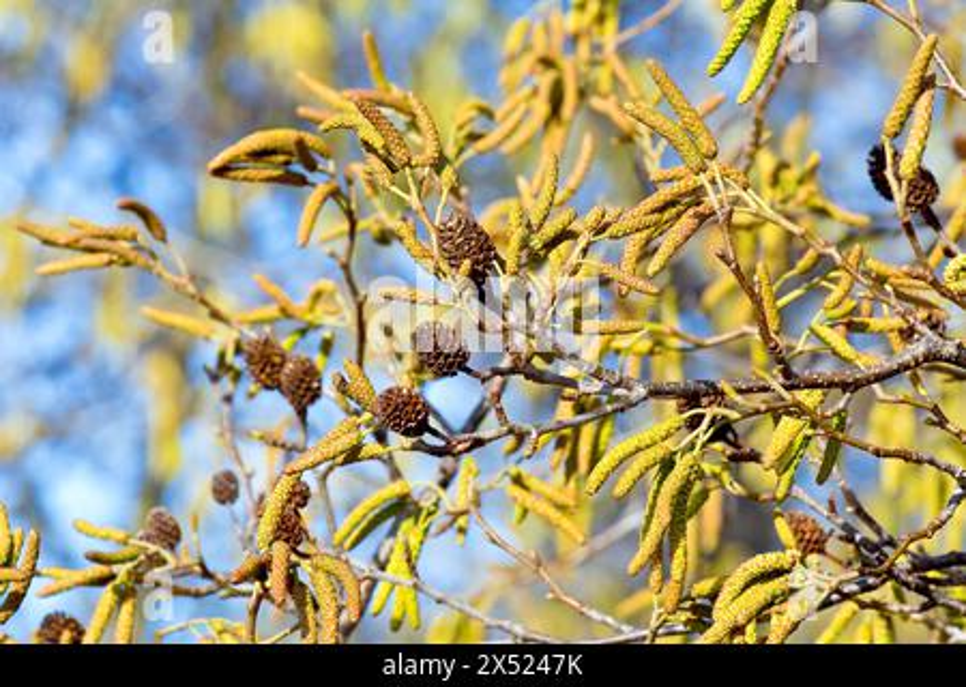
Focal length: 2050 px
How far from the camera would you say the pollen-covered catkin located at (666, 509) is? A rough figure will do. Reply in plain English.
=> It's about 51 cm away.
How far from the camera would you say the hanging catkin located at (911, 89) is? A rough figure will do. Reply in plain English.
=> It's about 51 cm away.
How far from the camera would you say the yellow catkin located at (265, 147) is? A rough figure will do. Reply in plain English.
=> It's about 61 cm away.
How far from the camera would you say the spot at (340, 582) is? A rough figure will do. Reply in plain English.
=> It's about 55 cm away.
